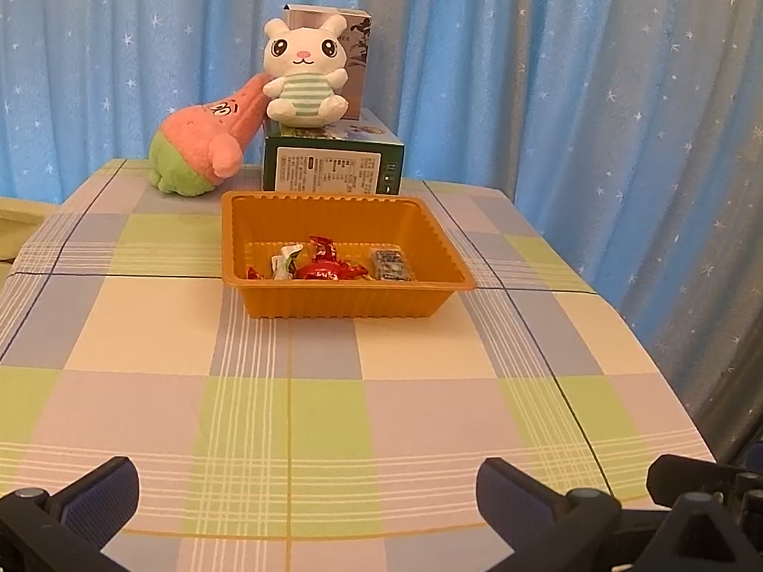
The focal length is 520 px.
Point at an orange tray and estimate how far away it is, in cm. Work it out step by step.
Position in the image: (350, 302)
Opposite edges: (221, 254), (459, 254)
Apparent size = 459 - 221 = 238 px
Physical size ≈ 27.4 cm
Depth = focal length · physical size / apparent size = 520 · 27.4 / 238 = 59.9 cm
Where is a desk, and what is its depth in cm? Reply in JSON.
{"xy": [286, 382], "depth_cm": 49.0}
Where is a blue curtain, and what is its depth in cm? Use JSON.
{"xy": [532, 70], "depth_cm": 87.8}
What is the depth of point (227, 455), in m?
0.413
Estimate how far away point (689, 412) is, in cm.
113.6
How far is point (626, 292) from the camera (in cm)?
113.1
